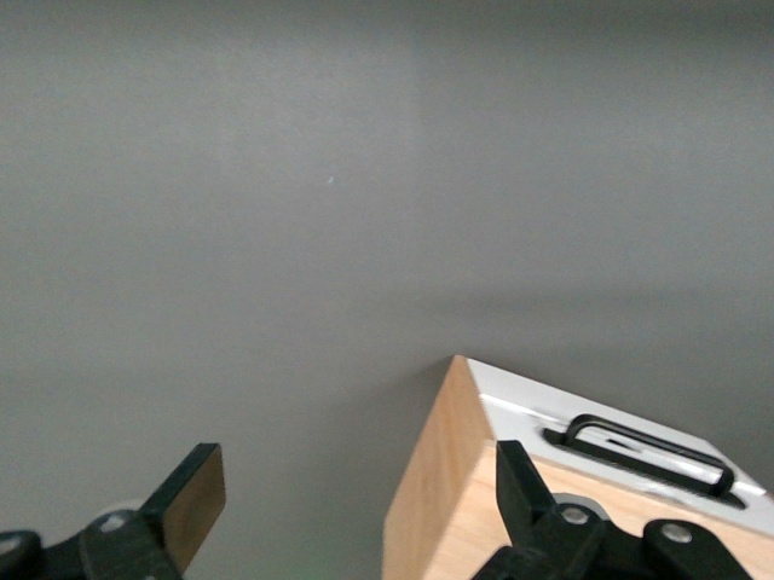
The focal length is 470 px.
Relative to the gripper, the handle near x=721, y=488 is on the right.
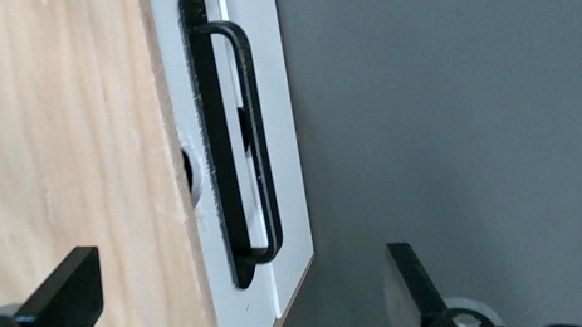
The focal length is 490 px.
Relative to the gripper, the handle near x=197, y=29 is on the left.
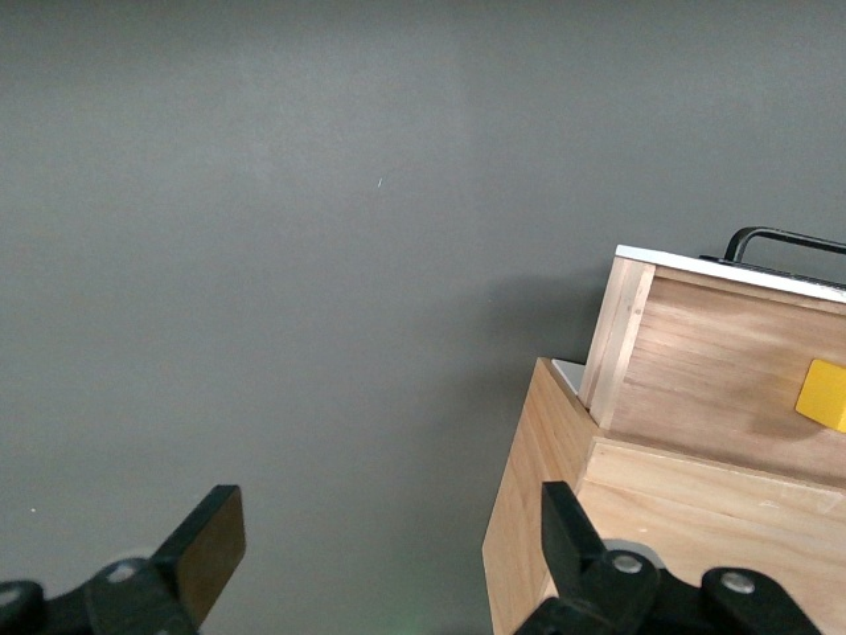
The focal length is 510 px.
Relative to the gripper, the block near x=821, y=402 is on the right.
